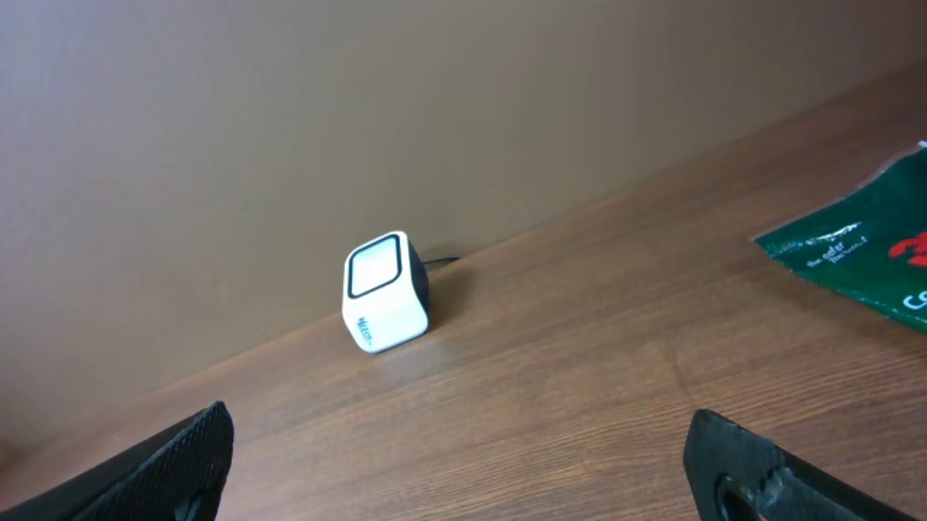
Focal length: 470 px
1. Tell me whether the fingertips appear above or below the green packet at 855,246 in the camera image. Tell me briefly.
In the camera image, the fingertips are below the green packet at 855,246.
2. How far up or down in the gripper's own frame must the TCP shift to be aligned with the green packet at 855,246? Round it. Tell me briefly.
It's 5cm down.
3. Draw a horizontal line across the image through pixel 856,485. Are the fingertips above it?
Yes.
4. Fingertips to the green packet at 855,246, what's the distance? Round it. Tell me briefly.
approx 35cm
